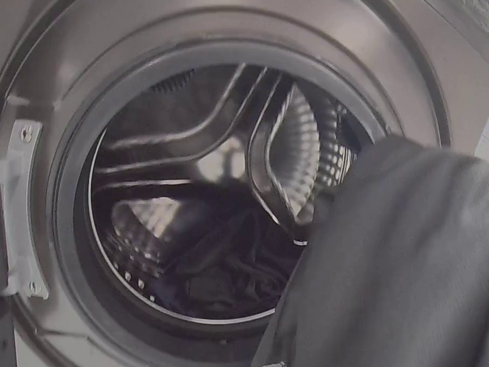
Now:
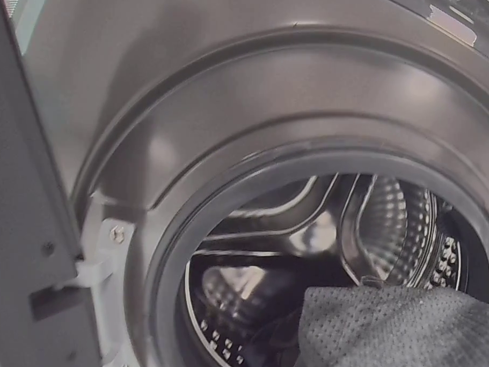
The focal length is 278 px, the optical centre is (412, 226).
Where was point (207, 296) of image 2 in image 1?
[118, 236]
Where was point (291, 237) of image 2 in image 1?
[200, 163]
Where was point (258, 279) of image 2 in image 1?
[170, 215]
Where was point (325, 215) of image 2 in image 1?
[234, 140]
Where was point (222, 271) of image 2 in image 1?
[132, 205]
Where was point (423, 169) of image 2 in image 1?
[318, 68]
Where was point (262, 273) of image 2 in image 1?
[173, 207]
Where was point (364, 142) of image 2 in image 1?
[260, 35]
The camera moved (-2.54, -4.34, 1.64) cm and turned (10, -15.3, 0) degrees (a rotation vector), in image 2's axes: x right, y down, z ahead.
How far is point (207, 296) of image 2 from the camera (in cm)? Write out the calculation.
In image 1: (118, 236)
Lens distortion: too large to triangulate
Estimated depth: about 41.2 cm
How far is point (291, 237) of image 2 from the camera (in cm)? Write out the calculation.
In image 1: (200, 163)
Lens distortion: too large to triangulate
Estimated depth: about 44.1 cm
